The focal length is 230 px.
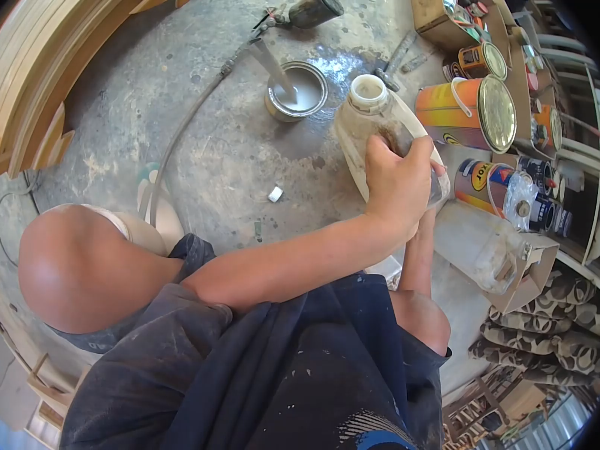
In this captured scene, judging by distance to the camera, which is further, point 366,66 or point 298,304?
point 366,66

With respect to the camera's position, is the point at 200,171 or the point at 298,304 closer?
the point at 298,304

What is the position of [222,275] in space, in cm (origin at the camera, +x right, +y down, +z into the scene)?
(-7.8, 5.0, 22.0)

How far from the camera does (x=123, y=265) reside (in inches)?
6.02

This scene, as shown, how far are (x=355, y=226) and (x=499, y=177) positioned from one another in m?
0.59

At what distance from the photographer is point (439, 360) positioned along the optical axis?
19.7 cm

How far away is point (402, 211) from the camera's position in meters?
0.18

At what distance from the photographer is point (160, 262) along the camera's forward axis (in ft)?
0.72

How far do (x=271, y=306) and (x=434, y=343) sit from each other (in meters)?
0.19

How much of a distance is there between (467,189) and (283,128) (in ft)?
1.88

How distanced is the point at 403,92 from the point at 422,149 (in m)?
0.47

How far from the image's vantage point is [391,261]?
602mm

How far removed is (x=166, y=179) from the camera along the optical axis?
0.48 meters

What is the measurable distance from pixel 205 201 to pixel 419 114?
610 mm

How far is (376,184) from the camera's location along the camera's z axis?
202 millimetres

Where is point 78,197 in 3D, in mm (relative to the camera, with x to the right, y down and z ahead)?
(-651, -93, 443)

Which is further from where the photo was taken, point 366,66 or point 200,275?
point 366,66

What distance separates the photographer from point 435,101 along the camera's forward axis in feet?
1.45

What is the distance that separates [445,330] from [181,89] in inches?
26.14

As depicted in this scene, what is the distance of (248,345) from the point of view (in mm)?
172

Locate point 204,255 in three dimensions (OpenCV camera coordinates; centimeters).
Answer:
(-13.7, 4.3, 30.9)
